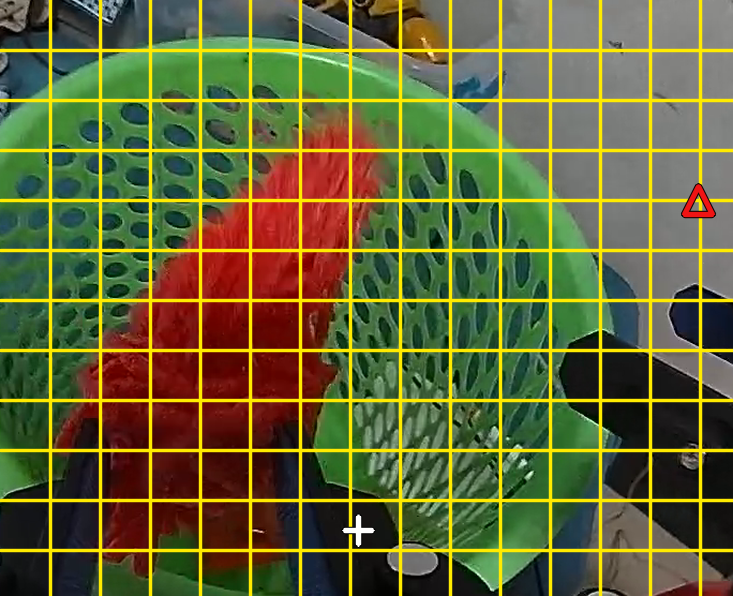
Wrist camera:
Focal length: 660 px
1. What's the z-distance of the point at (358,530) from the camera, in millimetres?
89
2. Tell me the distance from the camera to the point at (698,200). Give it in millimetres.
790
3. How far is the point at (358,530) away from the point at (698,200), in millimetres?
845
